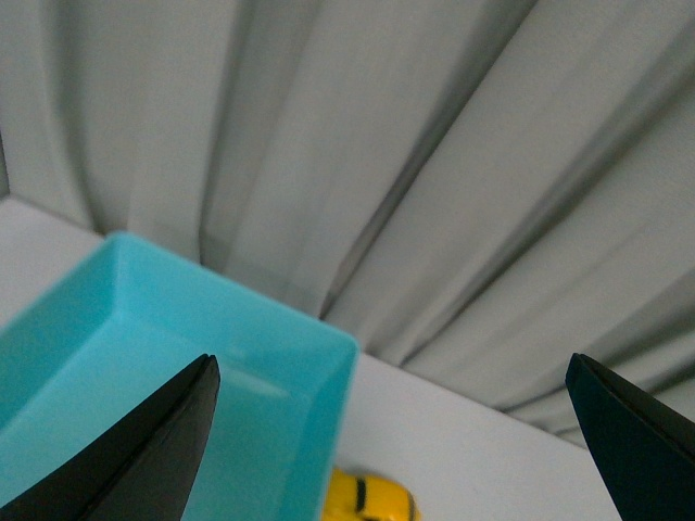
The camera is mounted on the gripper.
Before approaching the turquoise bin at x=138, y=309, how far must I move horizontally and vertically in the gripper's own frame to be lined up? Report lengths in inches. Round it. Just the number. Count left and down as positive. +8, +7
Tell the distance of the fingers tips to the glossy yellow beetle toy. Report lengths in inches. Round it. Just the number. 13
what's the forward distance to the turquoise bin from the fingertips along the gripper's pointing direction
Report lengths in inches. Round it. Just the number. 11
